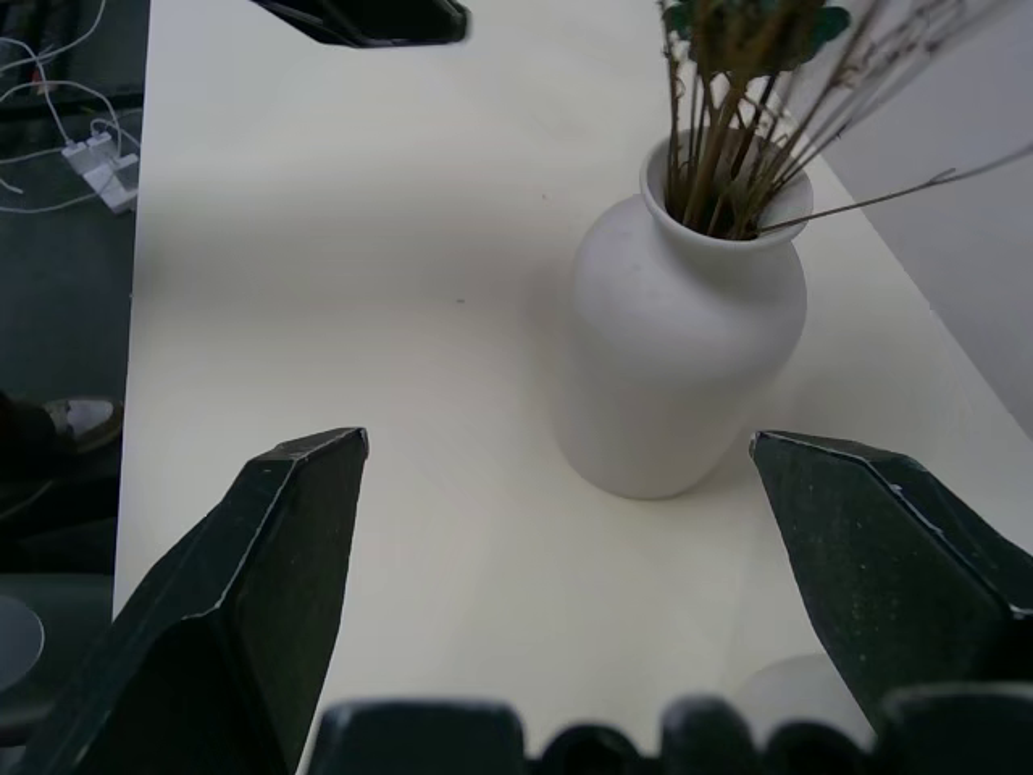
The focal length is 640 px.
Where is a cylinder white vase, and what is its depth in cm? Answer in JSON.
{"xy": [683, 323], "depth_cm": 19.3}
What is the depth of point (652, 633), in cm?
25.3
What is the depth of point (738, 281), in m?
0.187
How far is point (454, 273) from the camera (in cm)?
34.1
